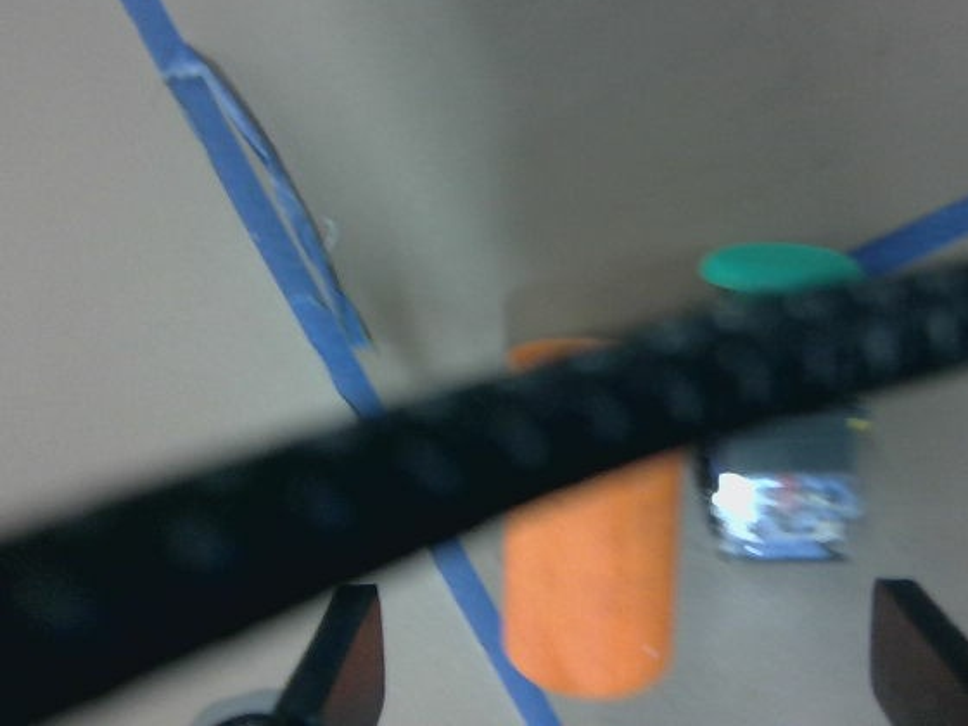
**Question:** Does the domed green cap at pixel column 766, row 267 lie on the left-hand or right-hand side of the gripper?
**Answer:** Right

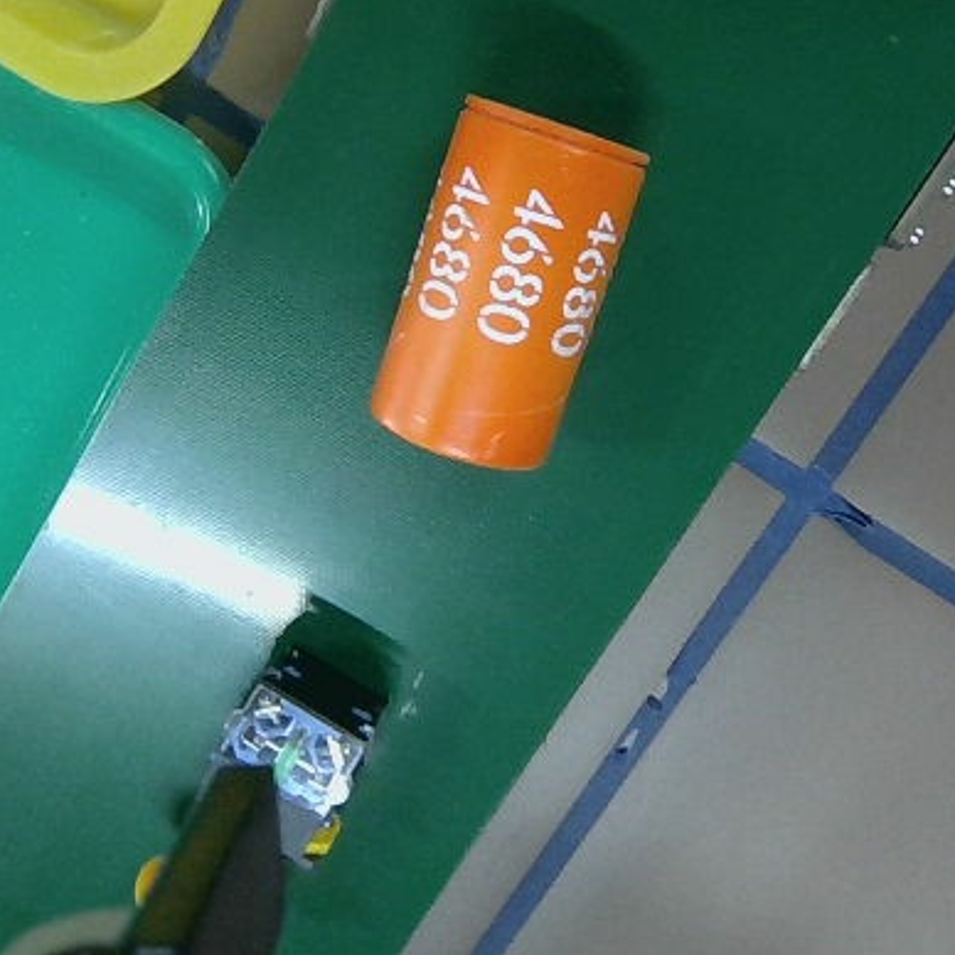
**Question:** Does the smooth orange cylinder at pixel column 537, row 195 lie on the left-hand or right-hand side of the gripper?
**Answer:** Left

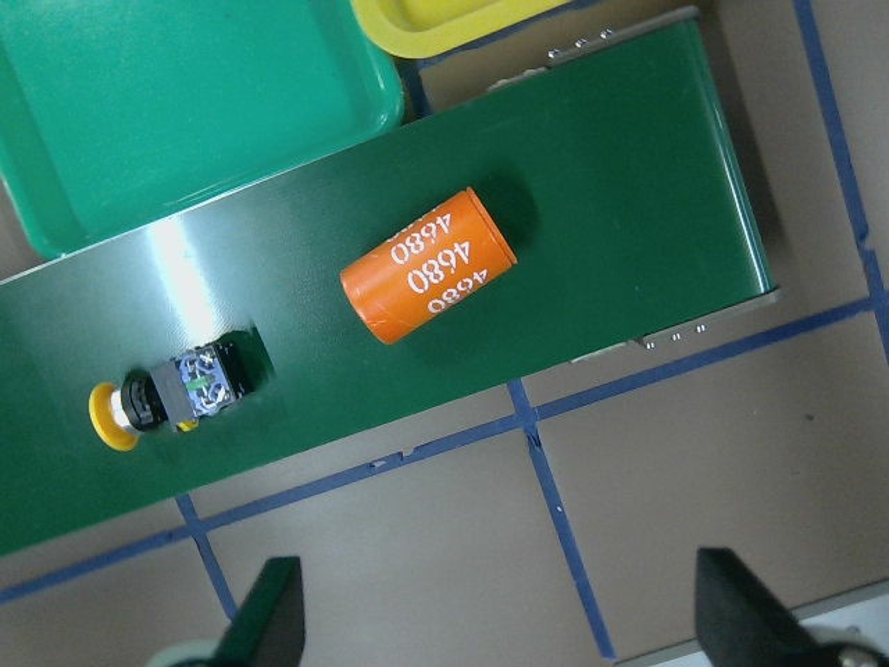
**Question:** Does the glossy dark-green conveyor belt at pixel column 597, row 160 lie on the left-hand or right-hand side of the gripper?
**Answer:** Right

